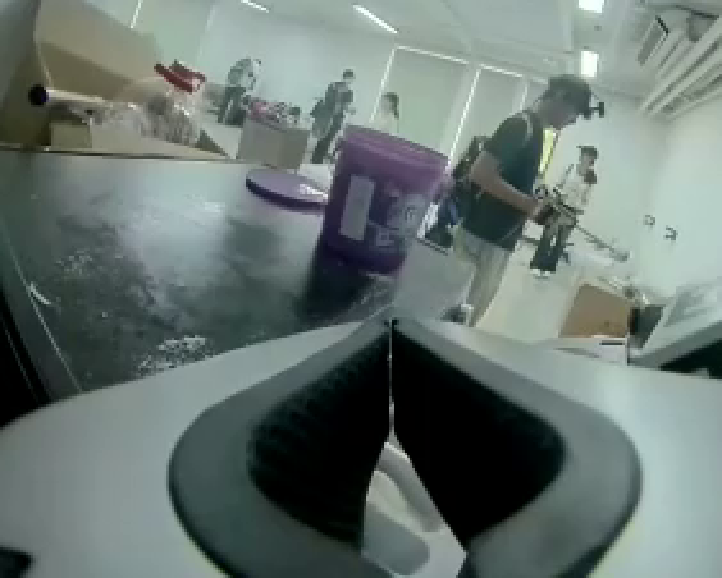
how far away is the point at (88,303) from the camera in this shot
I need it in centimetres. Around 28 centimetres
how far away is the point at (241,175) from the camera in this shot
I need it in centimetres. Around 70 centimetres
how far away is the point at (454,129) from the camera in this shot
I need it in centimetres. Around 382 centimetres
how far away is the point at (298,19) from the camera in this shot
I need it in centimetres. Around 359 centimetres
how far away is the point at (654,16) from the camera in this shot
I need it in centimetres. Around 221 centimetres
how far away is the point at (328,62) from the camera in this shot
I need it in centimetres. Around 373 centimetres
